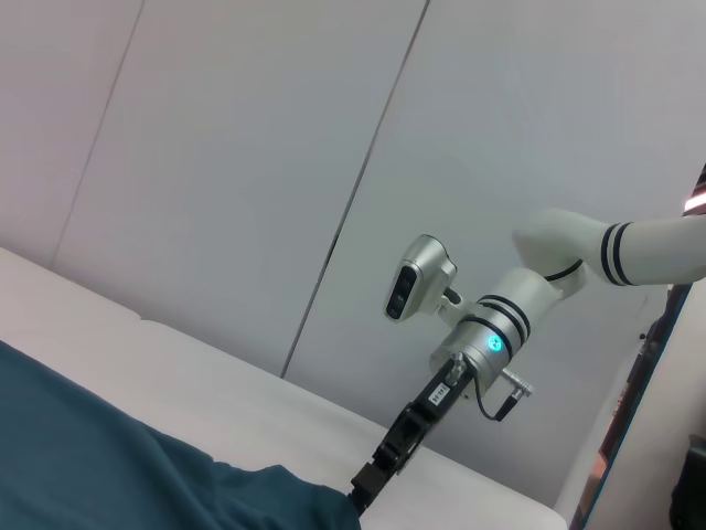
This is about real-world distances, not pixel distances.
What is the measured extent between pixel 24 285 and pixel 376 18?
568 mm

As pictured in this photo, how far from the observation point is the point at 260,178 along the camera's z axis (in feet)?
3.034

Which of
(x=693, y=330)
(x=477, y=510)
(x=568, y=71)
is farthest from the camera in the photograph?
(x=693, y=330)

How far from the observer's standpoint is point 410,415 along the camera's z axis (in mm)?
552

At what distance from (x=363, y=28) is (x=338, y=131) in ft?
0.449

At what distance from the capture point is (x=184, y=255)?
95.5 cm

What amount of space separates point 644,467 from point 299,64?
2.344 meters

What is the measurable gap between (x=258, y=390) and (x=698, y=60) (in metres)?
0.653

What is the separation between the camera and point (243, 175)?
3.051 ft

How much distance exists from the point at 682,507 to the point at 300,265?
1817 mm

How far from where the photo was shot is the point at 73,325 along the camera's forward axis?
0.790 meters

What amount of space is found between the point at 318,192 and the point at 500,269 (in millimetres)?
261

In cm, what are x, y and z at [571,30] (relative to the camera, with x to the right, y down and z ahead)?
(27.5, -29.2, 82.6)

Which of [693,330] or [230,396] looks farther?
[693,330]

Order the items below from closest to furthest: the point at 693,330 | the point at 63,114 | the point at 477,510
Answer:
1. the point at 477,510
2. the point at 63,114
3. the point at 693,330

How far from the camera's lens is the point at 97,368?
690mm

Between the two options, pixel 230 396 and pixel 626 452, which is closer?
pixel 230 396

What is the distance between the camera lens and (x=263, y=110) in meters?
0.920

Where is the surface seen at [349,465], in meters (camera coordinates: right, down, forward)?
(0.003, 0.202, 0.696)

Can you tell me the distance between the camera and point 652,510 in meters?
2.597

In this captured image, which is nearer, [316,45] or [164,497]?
[164,497]

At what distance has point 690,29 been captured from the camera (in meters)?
0.796

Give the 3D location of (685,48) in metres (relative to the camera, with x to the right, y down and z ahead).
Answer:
(0.399, -0.261, 0.799)
